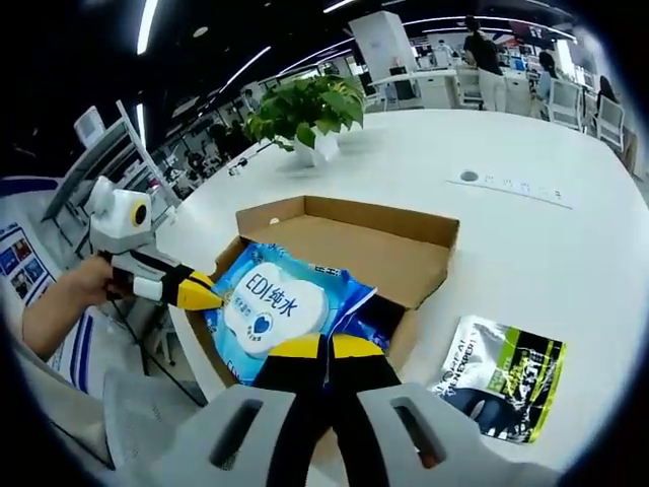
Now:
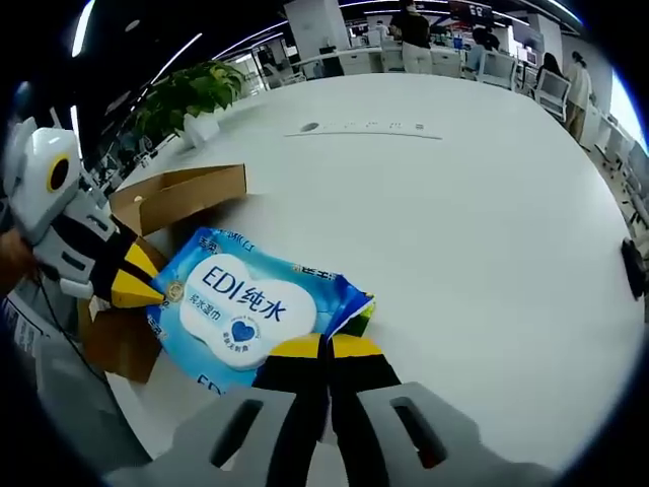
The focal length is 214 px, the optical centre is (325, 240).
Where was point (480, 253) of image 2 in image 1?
out of view
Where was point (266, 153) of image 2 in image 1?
[439, 199]
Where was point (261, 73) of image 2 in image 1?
hidden
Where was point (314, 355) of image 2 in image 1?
on the gripper
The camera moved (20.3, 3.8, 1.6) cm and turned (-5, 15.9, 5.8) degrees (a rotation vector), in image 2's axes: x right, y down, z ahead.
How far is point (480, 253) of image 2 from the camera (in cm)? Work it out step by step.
Same point in image 1: out of view, so can't triangulate
Depth by eye ≈ 15.3 cm
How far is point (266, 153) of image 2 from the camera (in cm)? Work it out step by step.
Same point in image 1: (439, 199)
Lens distortion: too large to triangulate
Depth by eye ≈ 35.9 cm
